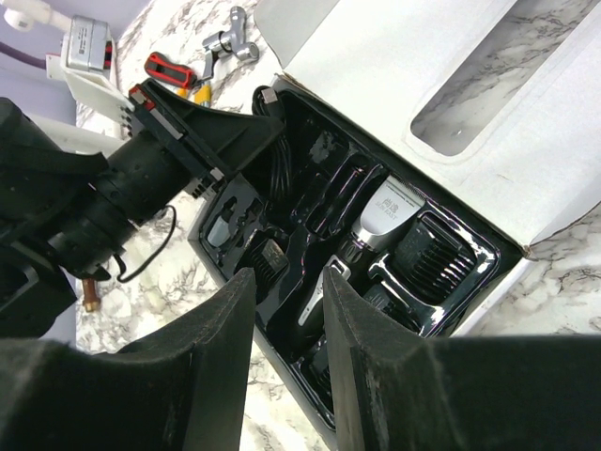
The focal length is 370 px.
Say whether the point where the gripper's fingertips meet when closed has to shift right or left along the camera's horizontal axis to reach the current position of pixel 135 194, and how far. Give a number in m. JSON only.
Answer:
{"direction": "left", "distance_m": 0.119}

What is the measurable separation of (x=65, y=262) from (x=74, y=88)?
132 mm

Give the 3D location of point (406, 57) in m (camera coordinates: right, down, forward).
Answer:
(0.080, -0.132, 0.285)

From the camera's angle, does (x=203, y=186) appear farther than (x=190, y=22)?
No

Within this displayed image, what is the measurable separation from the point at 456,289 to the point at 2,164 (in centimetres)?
28.4

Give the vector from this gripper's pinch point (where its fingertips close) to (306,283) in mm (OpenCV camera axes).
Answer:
(9, 30, 178)

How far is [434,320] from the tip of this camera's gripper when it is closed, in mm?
146

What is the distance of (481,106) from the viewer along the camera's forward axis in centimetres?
29.4

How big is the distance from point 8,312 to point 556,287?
1.197 ft

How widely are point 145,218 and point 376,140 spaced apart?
192 millimetres

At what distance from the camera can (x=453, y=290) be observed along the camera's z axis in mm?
246

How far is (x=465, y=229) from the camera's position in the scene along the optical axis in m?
0.244

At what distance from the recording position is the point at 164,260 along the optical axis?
54.8 cm

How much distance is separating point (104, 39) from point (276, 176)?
0.565 ft

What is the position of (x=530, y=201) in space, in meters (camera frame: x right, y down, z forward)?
(0.137, -0.016, 0.220)

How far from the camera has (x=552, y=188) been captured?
0.706 feet

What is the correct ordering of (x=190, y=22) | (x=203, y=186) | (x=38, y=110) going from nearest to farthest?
(x=203, y=186) → (x=190, y=22) → (x=38, y=110)

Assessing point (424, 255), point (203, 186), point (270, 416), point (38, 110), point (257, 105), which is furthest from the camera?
point (38, 110)

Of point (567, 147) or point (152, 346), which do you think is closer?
point (152, 346)

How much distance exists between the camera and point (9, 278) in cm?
23.4

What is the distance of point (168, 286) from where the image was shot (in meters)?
0.537

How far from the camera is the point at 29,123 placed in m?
0.214

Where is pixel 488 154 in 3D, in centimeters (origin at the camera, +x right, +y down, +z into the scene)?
(12.1, -4.7, 23.8)

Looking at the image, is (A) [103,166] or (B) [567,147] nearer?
(B) [567,147]

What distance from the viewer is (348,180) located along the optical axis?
30.8cm

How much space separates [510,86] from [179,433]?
32.0 centimetres

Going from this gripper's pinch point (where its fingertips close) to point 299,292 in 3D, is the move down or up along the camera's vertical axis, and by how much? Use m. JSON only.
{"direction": "down", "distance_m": 0.039}
